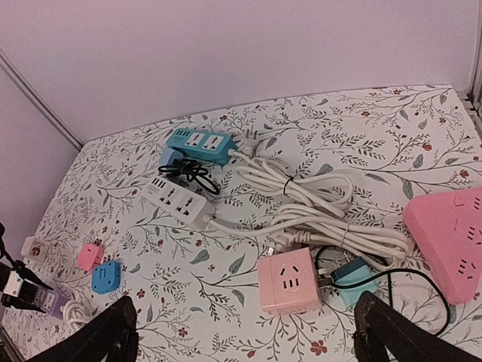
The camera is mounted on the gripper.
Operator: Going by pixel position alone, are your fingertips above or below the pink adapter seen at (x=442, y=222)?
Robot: below
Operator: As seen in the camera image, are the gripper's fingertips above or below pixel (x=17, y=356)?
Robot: above
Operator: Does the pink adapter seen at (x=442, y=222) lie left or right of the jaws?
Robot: right
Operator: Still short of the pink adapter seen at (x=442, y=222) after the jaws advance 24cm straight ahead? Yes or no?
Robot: no
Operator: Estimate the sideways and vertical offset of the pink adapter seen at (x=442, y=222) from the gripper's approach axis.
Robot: 21.9cm right and 4.7cm down
